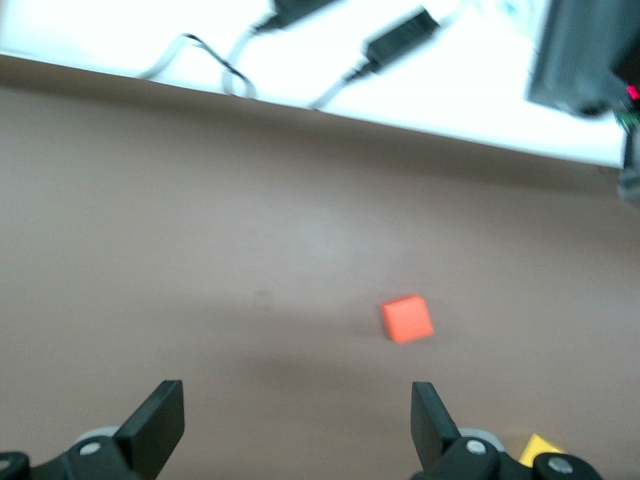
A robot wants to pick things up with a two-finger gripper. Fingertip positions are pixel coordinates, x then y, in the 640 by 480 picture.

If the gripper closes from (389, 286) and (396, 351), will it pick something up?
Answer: Yes

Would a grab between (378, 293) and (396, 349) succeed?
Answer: Yes

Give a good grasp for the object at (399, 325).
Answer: [[390, 288], [410, 346]]

